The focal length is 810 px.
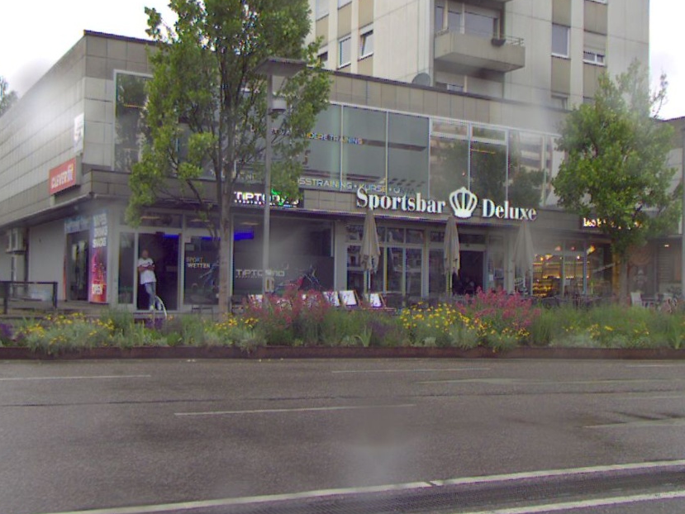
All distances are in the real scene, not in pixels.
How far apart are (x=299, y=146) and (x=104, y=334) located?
13.9m

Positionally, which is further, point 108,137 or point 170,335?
point 108,137

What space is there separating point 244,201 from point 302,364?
987 cm

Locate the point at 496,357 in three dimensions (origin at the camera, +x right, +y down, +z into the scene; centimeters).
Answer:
(277, 176, 1535)

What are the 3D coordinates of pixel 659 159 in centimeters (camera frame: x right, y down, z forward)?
(1273, -378, 3496)

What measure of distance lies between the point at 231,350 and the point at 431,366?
349 cm

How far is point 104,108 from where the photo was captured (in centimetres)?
2292

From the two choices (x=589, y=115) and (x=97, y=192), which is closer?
(x=97, y=192)

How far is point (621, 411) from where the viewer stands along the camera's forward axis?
374 inches

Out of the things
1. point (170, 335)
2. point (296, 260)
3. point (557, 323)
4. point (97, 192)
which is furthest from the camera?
point (296, 260)

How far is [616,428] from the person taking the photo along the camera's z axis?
28.1 feet

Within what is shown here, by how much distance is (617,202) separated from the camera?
27669 mm

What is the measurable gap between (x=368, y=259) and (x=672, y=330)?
8672mm

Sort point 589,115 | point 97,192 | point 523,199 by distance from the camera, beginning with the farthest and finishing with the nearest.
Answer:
point 523,199, point 589,115, point 97,192

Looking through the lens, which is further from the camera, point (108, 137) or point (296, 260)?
point (296, 260)

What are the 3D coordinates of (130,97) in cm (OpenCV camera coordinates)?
(-687, -494, 2567)

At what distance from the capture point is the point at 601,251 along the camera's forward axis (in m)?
36.1

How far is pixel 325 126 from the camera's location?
27.2m

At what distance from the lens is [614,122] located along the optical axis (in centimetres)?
2864

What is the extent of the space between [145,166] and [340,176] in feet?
30.3

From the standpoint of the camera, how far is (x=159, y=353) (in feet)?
44.8

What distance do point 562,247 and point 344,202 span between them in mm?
11226

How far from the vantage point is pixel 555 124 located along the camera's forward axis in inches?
1193
